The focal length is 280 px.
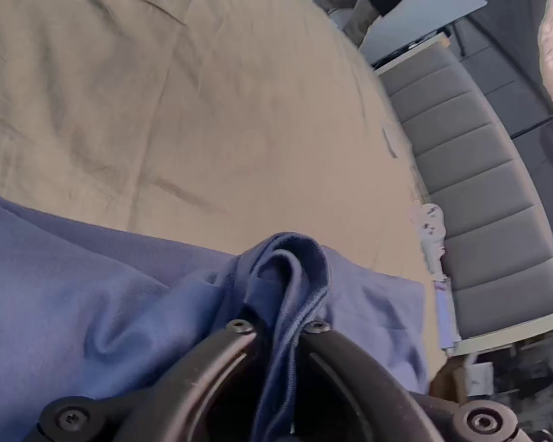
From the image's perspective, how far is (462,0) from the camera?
1.753m

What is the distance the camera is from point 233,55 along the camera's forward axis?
239mm

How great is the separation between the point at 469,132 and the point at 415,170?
0.244 metres

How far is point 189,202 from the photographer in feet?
0.514

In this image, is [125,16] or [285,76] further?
[285,76]

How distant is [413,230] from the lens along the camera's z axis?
0.570 m

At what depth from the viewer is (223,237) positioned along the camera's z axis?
17.0 cm

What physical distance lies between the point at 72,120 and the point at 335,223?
25.0cm

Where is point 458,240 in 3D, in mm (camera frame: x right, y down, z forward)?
(553, 73, 730)

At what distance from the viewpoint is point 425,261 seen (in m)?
0.578

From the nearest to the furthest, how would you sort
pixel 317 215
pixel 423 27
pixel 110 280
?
pixel 110 280 < pixel 317 215 < pixel 423 27

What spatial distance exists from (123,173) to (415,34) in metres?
3.048

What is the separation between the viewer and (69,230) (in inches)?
3.83

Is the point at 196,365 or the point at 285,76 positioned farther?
the point at 285,76

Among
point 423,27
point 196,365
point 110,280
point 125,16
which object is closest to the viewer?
point 196,365

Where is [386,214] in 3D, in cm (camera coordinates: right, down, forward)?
(18.4, -0.8, 44.4)

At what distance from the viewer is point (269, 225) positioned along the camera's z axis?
0.206 m

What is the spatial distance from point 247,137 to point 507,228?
32.05 inches

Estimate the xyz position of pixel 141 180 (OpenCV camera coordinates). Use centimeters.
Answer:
(-7.2, -2.0, 13.5)

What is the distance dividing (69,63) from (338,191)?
29.0 centimetres

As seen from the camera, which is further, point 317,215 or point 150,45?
point 317,215

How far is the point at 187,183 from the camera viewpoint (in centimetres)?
15.9

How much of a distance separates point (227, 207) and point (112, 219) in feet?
0.254
